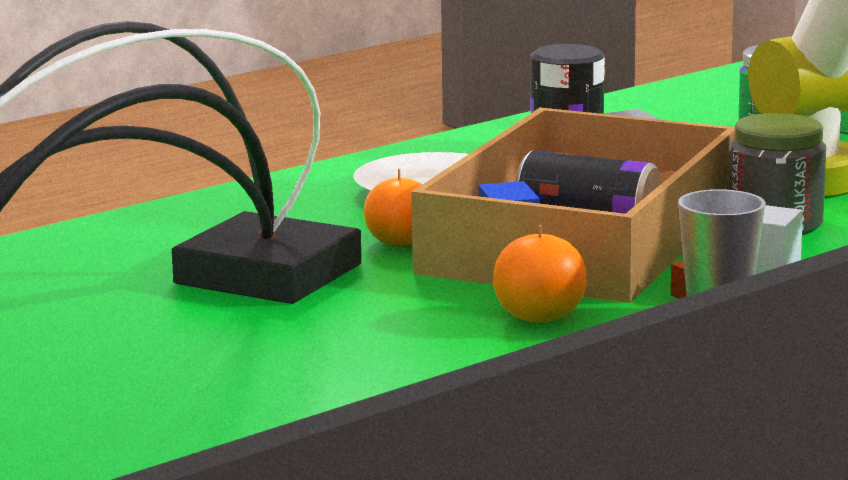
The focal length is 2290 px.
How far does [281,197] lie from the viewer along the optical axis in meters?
2.220

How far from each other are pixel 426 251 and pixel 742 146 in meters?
0.313

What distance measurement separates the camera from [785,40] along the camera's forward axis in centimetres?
217.3

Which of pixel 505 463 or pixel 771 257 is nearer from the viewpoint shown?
pixel 505 463

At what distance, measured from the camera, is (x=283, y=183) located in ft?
7.431

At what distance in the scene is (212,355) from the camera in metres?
1.819

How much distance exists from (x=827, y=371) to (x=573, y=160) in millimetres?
718

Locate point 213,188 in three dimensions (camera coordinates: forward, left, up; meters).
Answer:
(2.252, 0.207, 0.051)

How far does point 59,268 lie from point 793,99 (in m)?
0.701

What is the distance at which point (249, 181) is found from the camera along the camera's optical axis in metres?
1.893

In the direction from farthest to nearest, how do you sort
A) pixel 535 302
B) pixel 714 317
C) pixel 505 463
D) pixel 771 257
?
pixel 771 257, pixel 535 302, pixel 714 317, pixel 505 463

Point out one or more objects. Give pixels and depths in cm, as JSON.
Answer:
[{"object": "cup", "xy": [719, 237], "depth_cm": 182.8}]

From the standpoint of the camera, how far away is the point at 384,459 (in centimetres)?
117.4

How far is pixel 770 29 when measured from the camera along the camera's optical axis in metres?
4.594

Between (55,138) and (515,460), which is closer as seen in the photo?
(515,460)

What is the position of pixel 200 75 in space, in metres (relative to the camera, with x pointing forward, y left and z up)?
(5.146, 0.501, 0.369)

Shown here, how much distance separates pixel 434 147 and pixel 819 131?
46.7 centimetres

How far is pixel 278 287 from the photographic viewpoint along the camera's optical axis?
193.0cm
